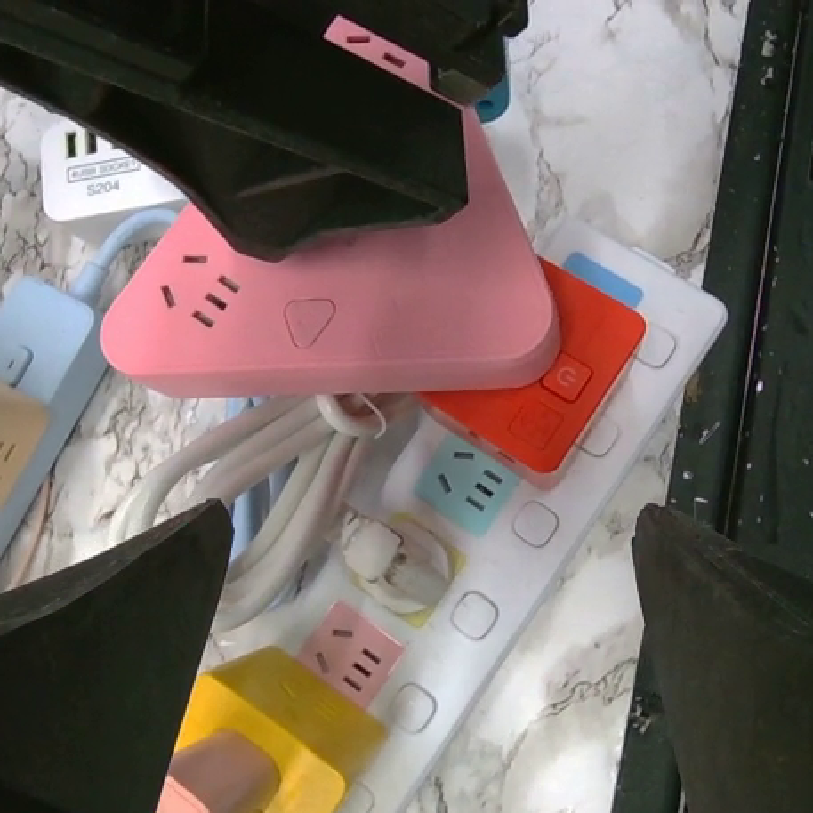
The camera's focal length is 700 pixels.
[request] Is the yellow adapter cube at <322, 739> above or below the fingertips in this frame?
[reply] below
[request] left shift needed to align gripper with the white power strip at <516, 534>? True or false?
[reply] false
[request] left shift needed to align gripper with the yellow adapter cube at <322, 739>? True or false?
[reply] true
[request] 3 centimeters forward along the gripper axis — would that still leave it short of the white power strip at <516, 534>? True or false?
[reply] true
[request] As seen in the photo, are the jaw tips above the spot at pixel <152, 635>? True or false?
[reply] true
